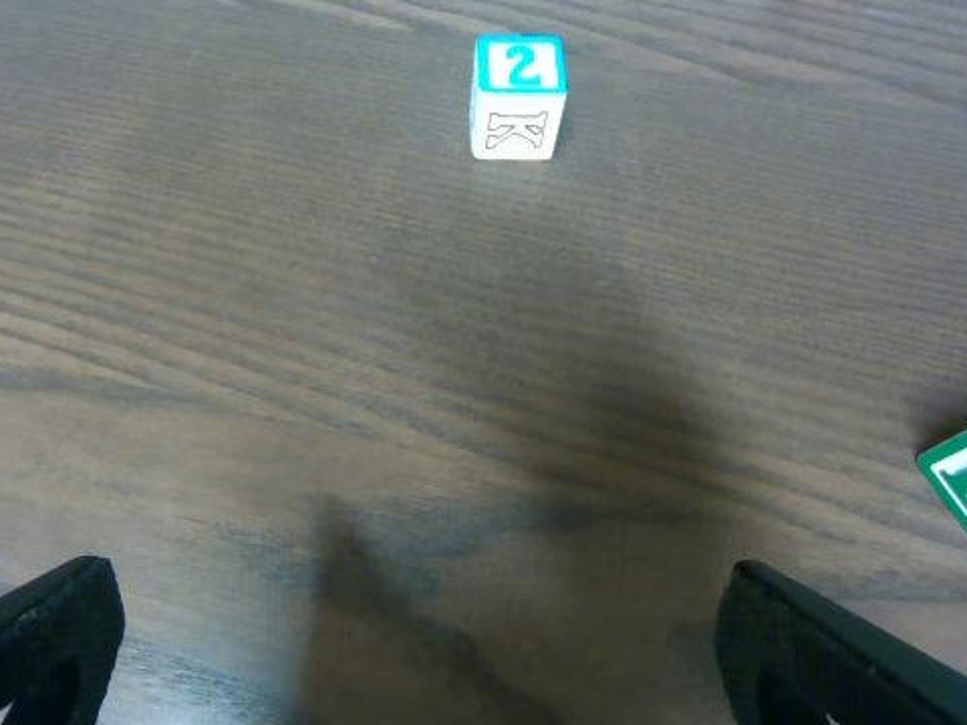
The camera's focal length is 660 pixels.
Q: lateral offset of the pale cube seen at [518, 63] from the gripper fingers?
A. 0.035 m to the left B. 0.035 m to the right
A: B
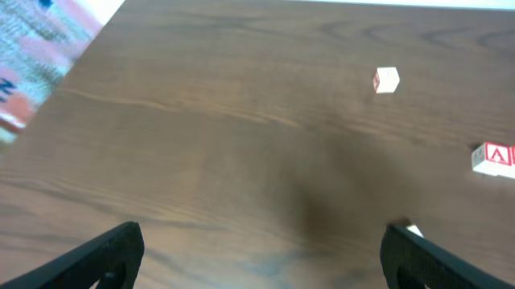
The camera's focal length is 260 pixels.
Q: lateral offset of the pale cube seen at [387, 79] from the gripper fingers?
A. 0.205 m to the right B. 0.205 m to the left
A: A
